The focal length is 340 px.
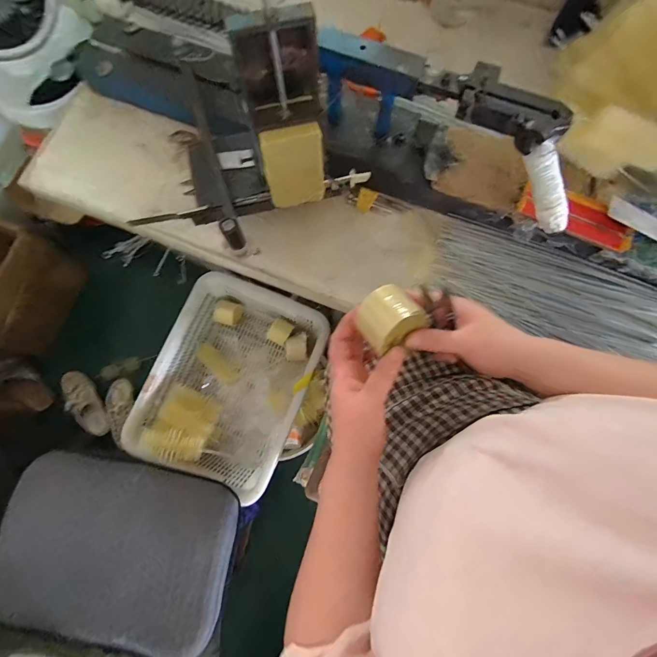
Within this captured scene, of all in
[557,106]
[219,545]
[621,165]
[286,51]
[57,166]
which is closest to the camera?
[286,51]

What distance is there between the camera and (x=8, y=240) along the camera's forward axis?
41.92 inches

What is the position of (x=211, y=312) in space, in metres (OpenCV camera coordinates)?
(-0.273, -0.037, 0.801)

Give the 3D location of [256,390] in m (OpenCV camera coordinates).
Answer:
(-0.168, 0.144, 0.802)

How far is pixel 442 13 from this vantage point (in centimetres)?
55.5

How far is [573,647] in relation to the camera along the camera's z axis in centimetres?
16.5

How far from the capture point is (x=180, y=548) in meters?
0.58

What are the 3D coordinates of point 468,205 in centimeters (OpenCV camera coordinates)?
(18.8, -16.6, 46.2)

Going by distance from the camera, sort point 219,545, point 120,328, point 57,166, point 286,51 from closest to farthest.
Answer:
point 286,51, point 57,166, point 219,545, point 120,328

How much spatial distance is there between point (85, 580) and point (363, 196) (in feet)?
2.47

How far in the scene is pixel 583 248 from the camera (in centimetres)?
45.5

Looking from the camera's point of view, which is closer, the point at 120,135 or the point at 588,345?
the point at 588,345

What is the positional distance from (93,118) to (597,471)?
75.0 centimetres

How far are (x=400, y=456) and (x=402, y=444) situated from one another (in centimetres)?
1.5

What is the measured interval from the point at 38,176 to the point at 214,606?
73.8 centimetres

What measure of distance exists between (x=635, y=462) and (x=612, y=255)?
0.35 meters

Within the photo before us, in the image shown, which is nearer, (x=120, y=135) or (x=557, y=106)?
(x=557, y=106)

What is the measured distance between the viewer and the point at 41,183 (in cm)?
51.0

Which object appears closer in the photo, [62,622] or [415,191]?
[415,191]

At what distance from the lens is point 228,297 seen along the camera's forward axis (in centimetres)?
80.4

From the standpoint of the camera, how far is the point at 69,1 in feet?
1.91

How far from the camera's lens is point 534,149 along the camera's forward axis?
356 millimetres

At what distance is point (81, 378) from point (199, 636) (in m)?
0.90
